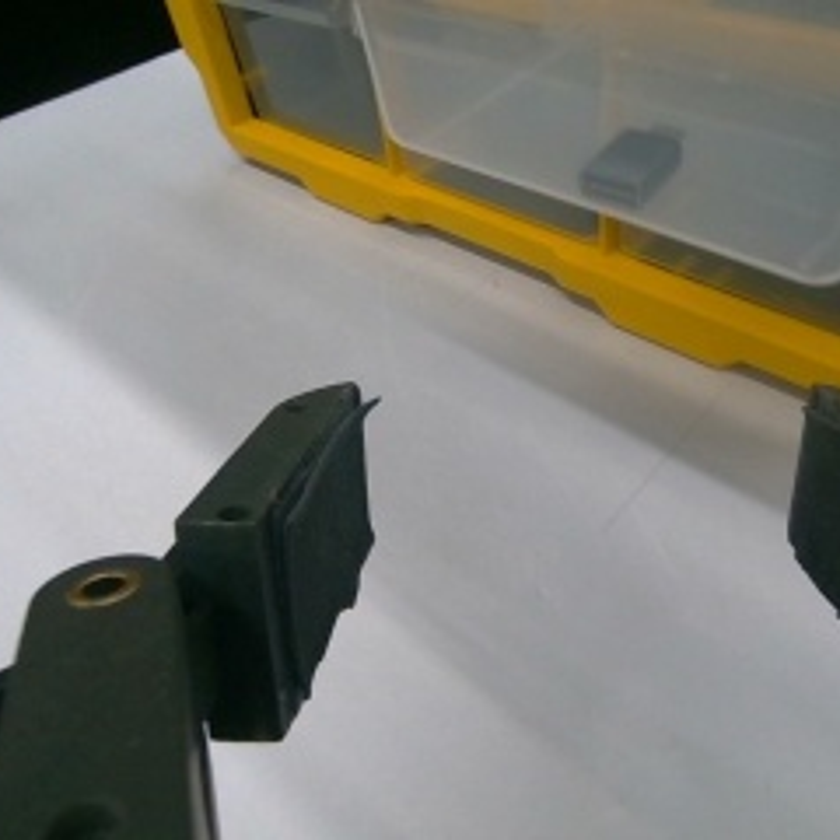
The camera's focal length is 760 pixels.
Q: Give your best guess for how wide the small dark block is. Answer in inches. Number only.
A: 0.7
